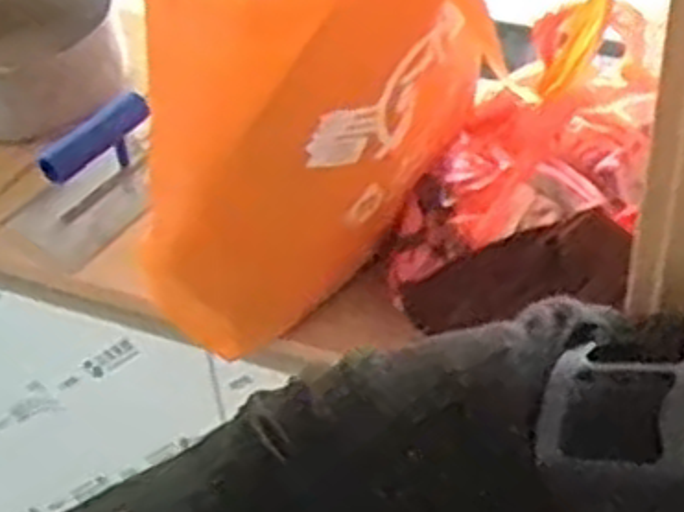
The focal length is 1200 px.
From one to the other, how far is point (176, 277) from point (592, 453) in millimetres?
699

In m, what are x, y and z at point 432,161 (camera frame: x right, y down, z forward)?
(0.064, -0.068, 0.856)

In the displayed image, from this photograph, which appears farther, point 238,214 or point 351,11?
point 238,214

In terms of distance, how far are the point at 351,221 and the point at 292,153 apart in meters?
0.08

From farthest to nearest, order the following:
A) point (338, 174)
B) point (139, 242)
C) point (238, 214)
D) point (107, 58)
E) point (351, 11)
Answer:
point (107, 58) > point (139, 242) > point (238, 214) > point (338, 174) > point (351, 11)

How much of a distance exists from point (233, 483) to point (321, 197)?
49.5 cm

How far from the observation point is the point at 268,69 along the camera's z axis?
66.0 centimetres

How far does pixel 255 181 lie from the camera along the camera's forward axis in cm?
79.1

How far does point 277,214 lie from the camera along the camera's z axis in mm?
809

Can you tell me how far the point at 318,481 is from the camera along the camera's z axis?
0.29 metres

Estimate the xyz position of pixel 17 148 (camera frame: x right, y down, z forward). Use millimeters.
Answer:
(-293, -97, 1083)

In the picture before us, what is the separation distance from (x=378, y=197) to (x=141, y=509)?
51.8cm

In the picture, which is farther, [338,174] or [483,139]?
[483,139]

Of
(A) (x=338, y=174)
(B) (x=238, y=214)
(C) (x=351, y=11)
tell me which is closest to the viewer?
(C) (x=351, y=11)

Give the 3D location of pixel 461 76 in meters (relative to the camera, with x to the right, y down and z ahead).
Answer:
(0.086, -0.128, 0.858)

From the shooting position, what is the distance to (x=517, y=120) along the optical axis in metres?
0.87

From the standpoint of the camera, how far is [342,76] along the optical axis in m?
0.73

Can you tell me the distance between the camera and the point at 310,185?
76.9 cm

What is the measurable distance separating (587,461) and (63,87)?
93.4cm

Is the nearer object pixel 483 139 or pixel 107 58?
pixel 483 139

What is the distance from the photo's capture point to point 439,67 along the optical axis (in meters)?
0.81

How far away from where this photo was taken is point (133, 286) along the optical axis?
3.126 feet

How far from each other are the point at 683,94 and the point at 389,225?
565 mm
